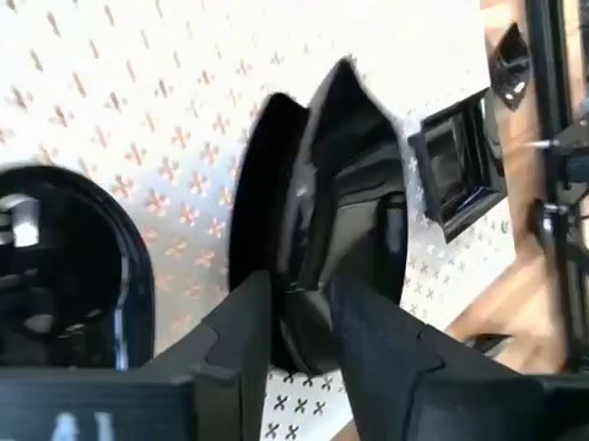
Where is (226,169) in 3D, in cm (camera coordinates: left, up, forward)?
(2.5, 1.8, 14.3)

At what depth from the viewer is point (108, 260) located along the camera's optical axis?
0.112 metres

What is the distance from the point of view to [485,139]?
224mm

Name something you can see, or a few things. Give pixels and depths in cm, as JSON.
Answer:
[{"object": "teardrop plate", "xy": [324, 227], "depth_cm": 13.6}, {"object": "round plate", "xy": [31, 270], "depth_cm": 10.2}]

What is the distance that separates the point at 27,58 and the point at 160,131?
0.040 meters

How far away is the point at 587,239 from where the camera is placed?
29.40 inches

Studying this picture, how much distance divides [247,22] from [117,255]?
0.094 metres

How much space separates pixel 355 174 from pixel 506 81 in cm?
51.3

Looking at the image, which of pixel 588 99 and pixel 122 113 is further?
pixel 588 99

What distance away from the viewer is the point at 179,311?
13.6cm

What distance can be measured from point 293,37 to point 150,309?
11.4 cm

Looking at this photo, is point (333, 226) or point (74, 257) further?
point (333, 226)

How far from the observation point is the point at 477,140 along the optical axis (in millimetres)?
225

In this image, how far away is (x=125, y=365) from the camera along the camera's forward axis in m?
0.113

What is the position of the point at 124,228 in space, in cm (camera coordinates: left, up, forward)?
(5.0, -0.2, 11.4)

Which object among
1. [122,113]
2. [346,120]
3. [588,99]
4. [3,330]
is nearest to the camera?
[3,330]

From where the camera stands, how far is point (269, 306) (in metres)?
0.087

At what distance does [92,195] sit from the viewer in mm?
110
